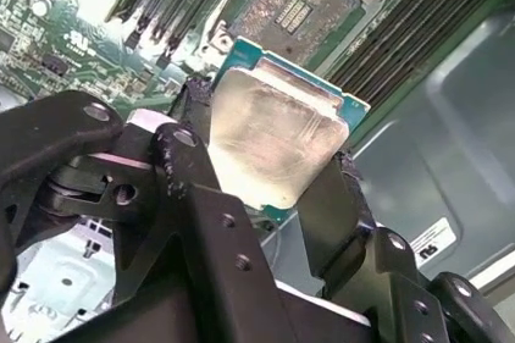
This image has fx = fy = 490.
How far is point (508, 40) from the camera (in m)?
0.259
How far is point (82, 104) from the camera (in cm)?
10.3
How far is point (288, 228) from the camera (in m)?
0.352
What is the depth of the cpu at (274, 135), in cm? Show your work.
Physical span: about 4.1 cm
Edges: (210, 101), (326, 164)
Apparent span = sqrt((326 - 210)^2 + (164 - 101)^2) = 132 px
Depth = focal length * physical span / apparent span = 490 * 4.1 / 132 = 15.2 cm
